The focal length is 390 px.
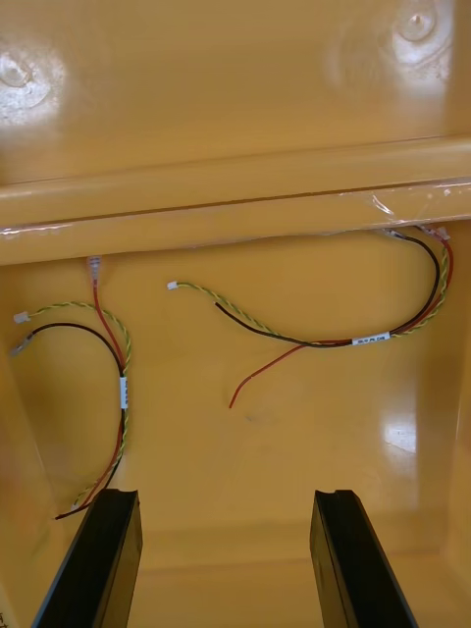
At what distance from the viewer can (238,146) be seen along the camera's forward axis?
212mm

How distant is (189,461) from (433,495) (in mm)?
188

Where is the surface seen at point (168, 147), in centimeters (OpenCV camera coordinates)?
(-3.2, -9.1, 21.2)

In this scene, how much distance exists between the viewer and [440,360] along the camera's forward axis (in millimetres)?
255

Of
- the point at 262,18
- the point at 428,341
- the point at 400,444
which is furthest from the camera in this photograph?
the point at 400,444

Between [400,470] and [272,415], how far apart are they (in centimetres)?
10.9

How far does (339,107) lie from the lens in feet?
0.68

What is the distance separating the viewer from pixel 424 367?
0.843 ft

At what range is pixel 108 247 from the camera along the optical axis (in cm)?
16.6

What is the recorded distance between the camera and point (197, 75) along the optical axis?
20.0 cm

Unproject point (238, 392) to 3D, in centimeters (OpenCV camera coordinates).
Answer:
(0.8, 5.3, 26.1)

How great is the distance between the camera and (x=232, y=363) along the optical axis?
0.833ft

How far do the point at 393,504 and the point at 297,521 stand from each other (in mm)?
75

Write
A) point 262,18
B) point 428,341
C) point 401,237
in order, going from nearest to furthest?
point 262,18 < point 401,237 < point 428,341

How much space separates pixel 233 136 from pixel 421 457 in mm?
256

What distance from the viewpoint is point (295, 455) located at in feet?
0.92

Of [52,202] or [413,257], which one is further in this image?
[413,257]

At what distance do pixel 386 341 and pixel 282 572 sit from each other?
0.21m

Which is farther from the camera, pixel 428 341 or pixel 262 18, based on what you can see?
pixel 428 341

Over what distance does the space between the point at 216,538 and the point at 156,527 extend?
4.8 centimetres

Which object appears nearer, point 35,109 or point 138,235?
point 138,235

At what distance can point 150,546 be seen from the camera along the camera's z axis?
30.7 centimetres

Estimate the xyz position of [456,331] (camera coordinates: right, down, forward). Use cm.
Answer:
(14.8, 1.1, 24.8)
